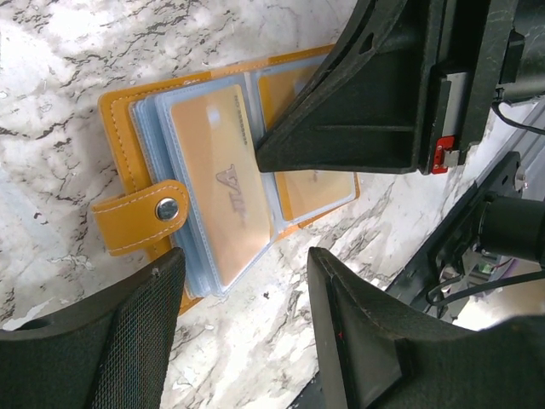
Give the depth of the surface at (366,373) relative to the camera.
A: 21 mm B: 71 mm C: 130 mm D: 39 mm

B

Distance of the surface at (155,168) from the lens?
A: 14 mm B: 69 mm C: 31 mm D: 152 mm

D

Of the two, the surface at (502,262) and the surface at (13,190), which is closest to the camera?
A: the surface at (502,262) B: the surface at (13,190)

B

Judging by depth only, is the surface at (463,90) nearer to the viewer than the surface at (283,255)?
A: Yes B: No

A

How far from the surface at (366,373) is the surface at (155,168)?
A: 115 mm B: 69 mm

A

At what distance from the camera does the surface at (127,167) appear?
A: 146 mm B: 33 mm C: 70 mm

A

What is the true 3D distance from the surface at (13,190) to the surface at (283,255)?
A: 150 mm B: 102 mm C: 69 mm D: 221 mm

A

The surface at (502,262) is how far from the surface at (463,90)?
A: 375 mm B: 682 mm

A

